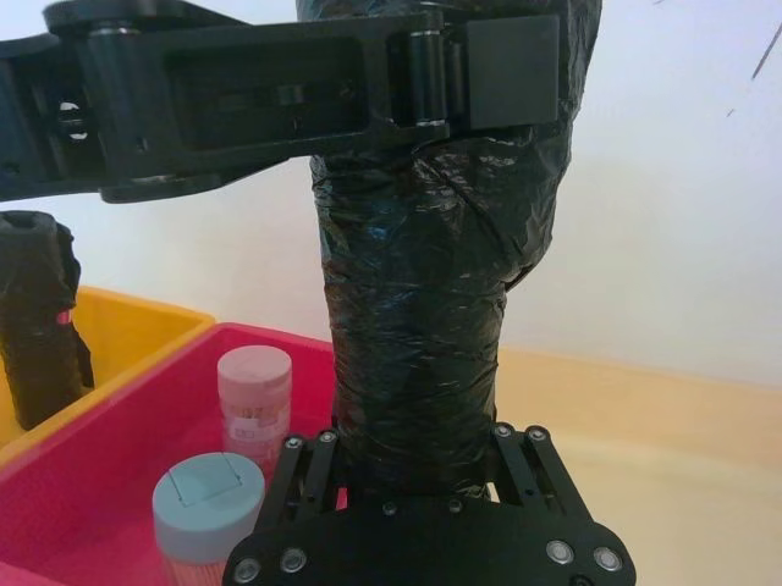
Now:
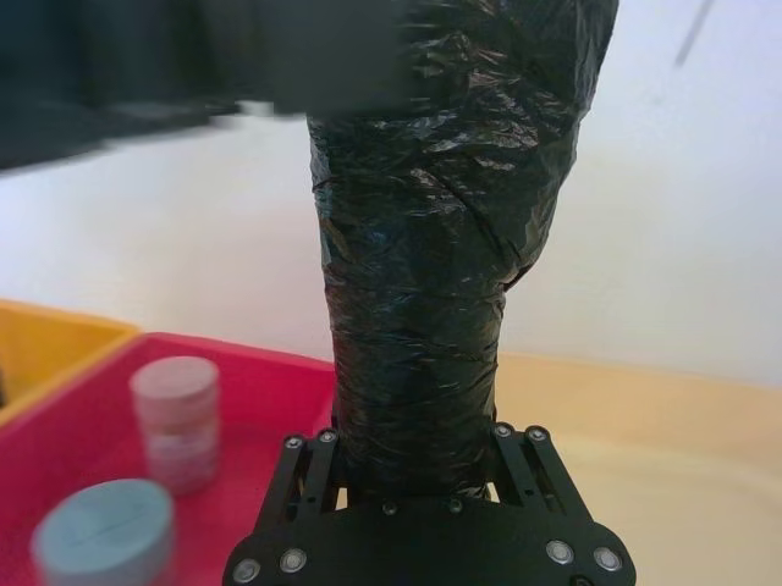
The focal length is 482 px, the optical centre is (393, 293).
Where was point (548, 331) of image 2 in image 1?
[604, 332]
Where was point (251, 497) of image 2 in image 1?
hidden
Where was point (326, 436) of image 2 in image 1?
on the gripper
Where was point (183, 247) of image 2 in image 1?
[253, 243]
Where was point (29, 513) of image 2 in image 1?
[127, 481]
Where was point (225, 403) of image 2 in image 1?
[293, 391]
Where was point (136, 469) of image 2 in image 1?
[214, 448]
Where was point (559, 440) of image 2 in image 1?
[613, 439]
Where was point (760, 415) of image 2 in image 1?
out of view
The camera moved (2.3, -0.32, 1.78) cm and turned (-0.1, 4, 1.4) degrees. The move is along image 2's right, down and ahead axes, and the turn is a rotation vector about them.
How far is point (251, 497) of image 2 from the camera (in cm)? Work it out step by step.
Same point in image 1: hidden, so can't triangulate
Depth by eye ≈ 32.4 cm
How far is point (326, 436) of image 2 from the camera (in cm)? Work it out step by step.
Same point in image 1: it moves with the camera, so can't triangulate
Depth by eye ≈ 14.9 cm
